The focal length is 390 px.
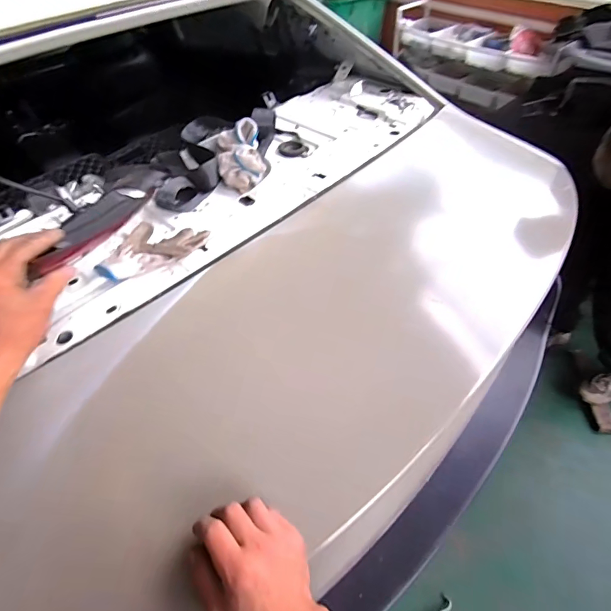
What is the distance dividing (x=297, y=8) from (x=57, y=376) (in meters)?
1.172

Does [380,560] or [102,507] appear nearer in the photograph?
[102,507]

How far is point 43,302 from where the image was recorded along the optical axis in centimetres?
40.1

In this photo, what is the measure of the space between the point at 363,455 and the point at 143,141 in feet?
6.367

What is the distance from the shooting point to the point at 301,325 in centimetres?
60.9

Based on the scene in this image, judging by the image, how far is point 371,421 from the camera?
21.72 inches

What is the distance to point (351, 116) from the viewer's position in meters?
0.992

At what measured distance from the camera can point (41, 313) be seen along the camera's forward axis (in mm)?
396

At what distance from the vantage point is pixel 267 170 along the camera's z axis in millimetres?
838

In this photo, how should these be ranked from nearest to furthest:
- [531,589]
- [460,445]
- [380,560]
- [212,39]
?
[380,560] → [460,445] → [531,589] → [212,39]

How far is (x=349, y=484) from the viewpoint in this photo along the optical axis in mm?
538

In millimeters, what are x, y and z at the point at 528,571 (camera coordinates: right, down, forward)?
(832, 994, 1443)

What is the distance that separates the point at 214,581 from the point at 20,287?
33.6 cm

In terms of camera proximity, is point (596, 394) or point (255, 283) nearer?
point (255, 283)

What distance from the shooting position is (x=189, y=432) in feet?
1.901

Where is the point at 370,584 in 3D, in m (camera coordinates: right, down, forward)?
(0.115, 0.492, 0.681)

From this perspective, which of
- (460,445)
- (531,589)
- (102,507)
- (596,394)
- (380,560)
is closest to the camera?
(102,507)

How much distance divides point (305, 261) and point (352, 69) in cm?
81.9

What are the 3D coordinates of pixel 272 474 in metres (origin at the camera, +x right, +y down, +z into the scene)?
(-0.049, 0.252, 0.575)

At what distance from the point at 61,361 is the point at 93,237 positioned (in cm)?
17.1

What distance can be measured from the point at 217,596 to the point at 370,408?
0.294 meters

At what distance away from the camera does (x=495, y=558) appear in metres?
1.571

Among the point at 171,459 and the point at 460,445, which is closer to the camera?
the point at 171,459
